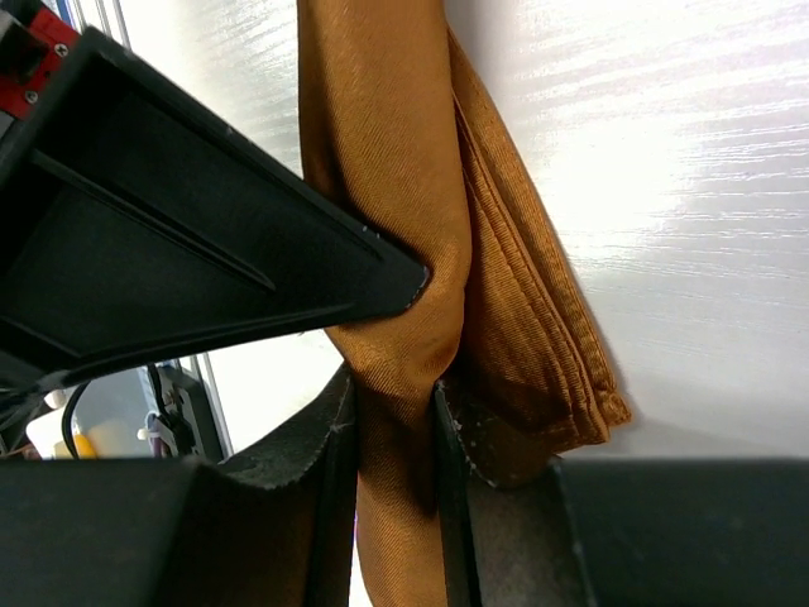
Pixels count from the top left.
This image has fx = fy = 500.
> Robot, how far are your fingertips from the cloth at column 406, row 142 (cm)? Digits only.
7.0
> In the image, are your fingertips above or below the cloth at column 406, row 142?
below
